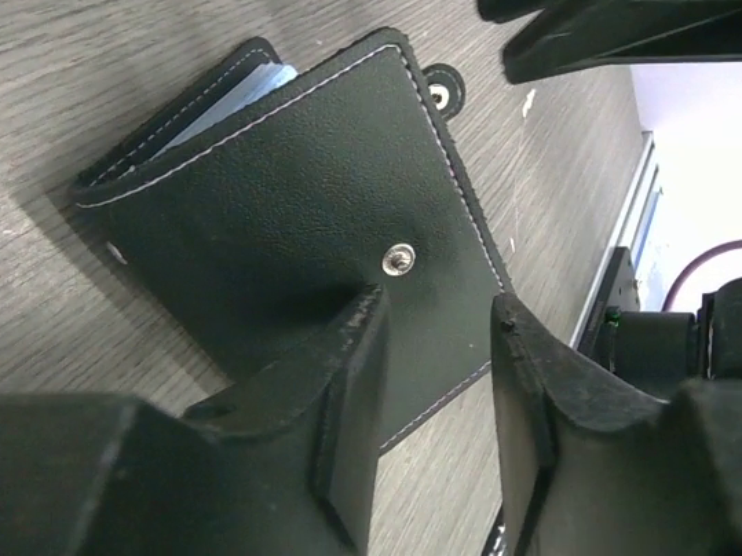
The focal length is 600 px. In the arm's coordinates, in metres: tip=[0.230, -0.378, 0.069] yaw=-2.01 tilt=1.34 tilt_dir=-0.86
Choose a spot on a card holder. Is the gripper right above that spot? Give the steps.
Card holder: at (307, 204)
Where the gripper would land: (417, 301)
Gap right in the picture ~ -0.034 m
Gap up in the picture ~ 0.018 m
Picture right, in the arm's axes = (cos(yaw), sin(yaw)) = (cos(-2.01), sin(-2.01)) = (-0.425, -0.905)
Picture up, in the arm's axes = (-sin(yaw), cos(yaw)) = (0.905, -0.425)
Move = gap right * picture right + gap up * picture up = -0.034 * (-0.425, -0.905) + 0.018 * (0.905, -0.425) = (0.031, 0.023) m
Target = tip + move = (0.230, -0.378) + (0.031, 0.023) = (0.261, -0.355) m
Distance to move = sqrt(0.031**2 + 0.023**2) = 0.039 m
Lined up (within 0.02 m)? 0.039 >= 0.02, so no
